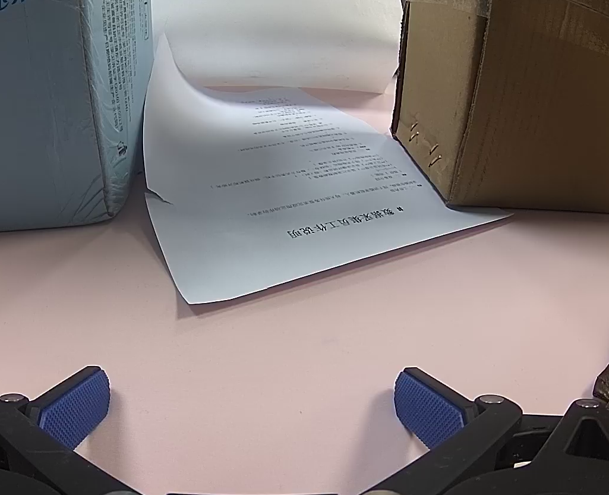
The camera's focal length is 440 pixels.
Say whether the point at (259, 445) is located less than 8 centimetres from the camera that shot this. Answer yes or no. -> no
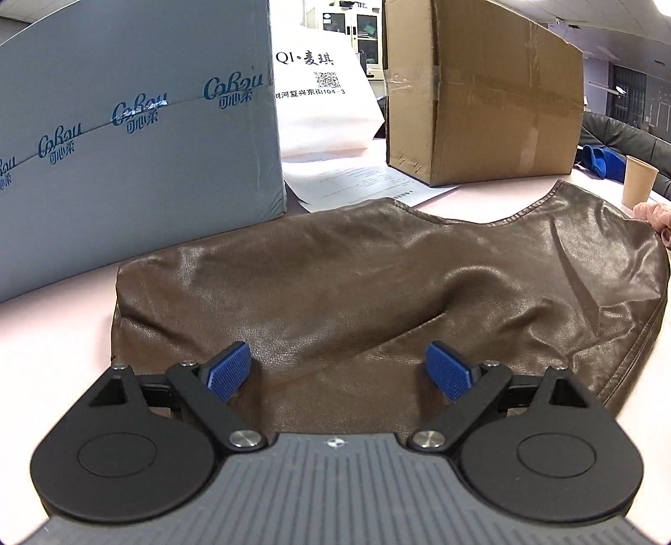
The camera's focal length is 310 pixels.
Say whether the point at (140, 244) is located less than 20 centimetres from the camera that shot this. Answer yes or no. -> no
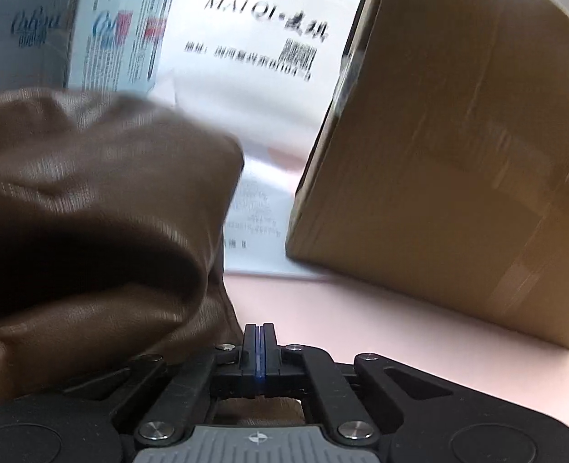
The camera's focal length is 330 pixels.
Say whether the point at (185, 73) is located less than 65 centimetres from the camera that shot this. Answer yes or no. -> yes
